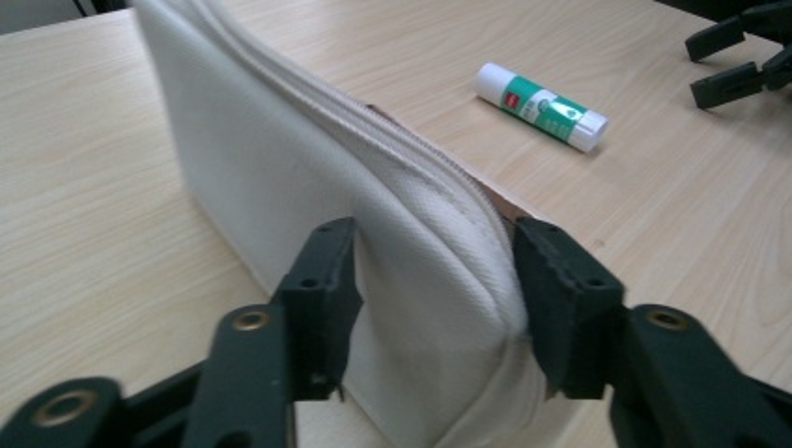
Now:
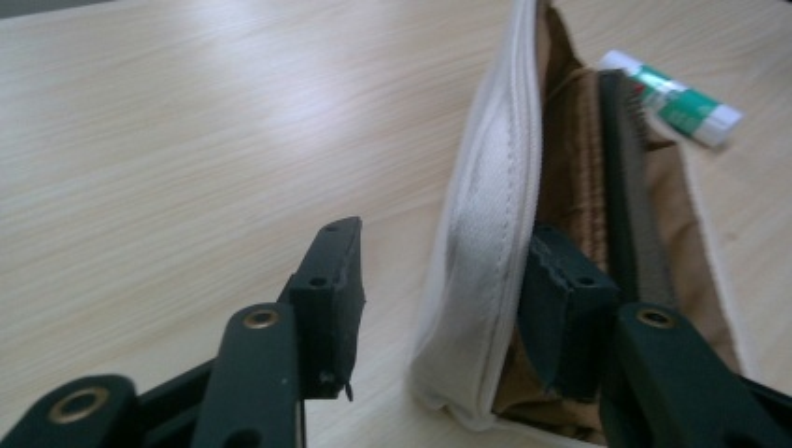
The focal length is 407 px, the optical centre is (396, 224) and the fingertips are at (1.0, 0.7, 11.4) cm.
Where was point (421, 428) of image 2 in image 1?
out of view
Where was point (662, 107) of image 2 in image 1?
[536, 117]
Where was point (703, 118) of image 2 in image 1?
[573, 125]
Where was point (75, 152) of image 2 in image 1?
out of view
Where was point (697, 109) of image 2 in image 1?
[567, 116]
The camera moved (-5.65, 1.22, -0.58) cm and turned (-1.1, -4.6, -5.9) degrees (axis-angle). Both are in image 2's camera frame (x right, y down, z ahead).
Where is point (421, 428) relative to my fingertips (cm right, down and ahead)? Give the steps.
Match in image 1: out of view, so can't triangulate
Depth by eye ≈ 16.0 cm
Right of the camera = (x - centre x) · depth / focal length = (421 - 396) · 16.0 / 407 = 1.0 cm
Down from the camera = (y - centre y) · depth / focal length = (428 - 224) · 16.0 / 407 = 8.0 cm
Offset = (right, down, depth) - fingertips = (1.0, 8.0, 16.0) - (1.0, 0.7, 11.4) = (0.0, 7.3, 4.6) cm
Would closing now pinch that exact spot? no
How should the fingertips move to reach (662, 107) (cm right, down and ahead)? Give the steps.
Match in image 1: (536, 117)
Lens distortion: small
Without the rotation = (536, 117) rotated by (1.1, 4.6, 5.9) degrees = (586, 122)
Disparity in x = 586 - 662 = -76 px
Pixels from centre = 586 - 396 = 190 px
Depth = (focal length · move right - pixels from centre · move ahead) / disparity = (407 · (-5.65) - 190 · (-0.58)) / (-76) = (-2299.55 - (-110.2)) / (-76) = -2189.35 / (-76) = 28.8 cm
Right of the camera ≈ 19.0 cm
Down from the camera ≈ -8.4 cm
Offset = (right, down, depth) - fingertips = (19.0, -8.4, 28.8) - (1.0, 0.7, 11.4) = (18.0, -9.1, 17.4) cm
Would closing now pinch that exact spot? no
